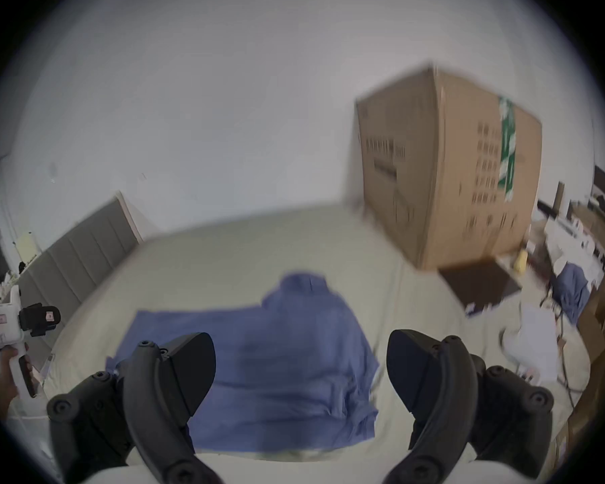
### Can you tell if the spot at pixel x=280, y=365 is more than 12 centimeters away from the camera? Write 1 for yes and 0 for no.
1

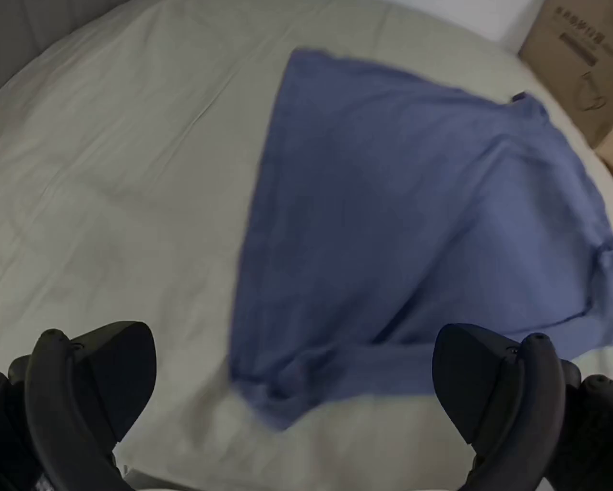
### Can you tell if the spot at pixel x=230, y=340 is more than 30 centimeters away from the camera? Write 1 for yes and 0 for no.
0

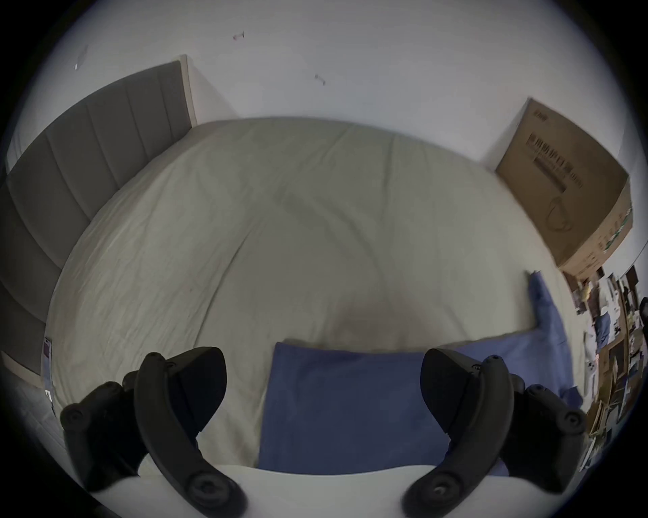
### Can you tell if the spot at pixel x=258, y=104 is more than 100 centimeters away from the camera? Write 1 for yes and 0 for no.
0

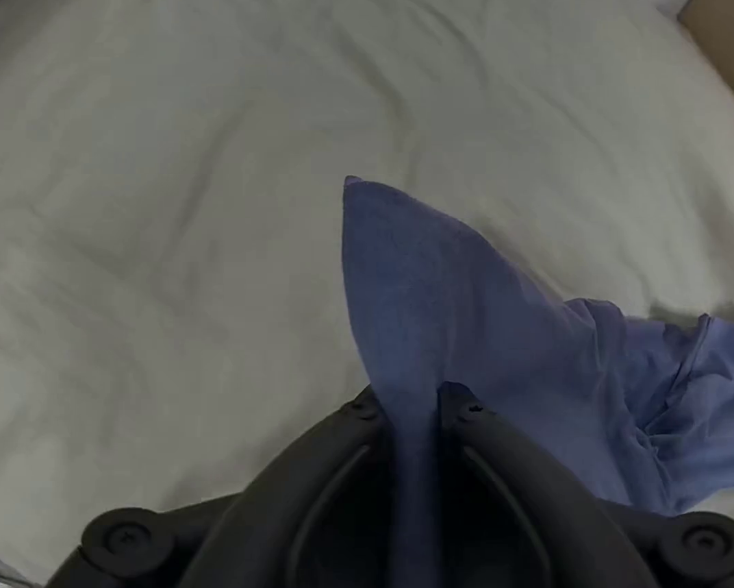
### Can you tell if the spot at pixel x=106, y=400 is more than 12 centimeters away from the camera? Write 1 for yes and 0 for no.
1

